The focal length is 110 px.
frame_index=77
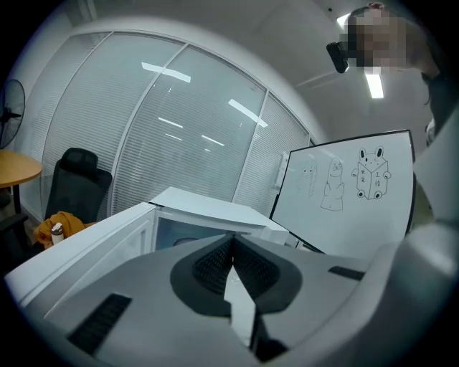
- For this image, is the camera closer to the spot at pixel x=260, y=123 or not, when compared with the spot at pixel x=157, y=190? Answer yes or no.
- No.
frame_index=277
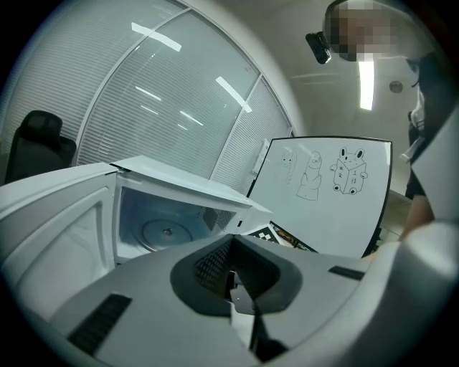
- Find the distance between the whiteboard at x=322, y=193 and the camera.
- ~658 mm.
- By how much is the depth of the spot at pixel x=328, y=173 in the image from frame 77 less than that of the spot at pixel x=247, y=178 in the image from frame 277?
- 670 mm.
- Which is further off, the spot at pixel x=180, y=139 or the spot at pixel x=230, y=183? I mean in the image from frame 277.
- The spot at pixel x=230, y=183.
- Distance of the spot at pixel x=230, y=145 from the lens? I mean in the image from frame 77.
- ~1019 mm.
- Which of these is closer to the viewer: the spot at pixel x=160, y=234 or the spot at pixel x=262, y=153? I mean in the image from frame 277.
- The spot at pixel x=160, y=234.
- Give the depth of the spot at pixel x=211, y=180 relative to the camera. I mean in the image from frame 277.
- ~1052 mm.
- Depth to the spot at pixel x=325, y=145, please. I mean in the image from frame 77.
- ~789 mm.
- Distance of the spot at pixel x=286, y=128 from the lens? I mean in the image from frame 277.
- ~1675 mm.
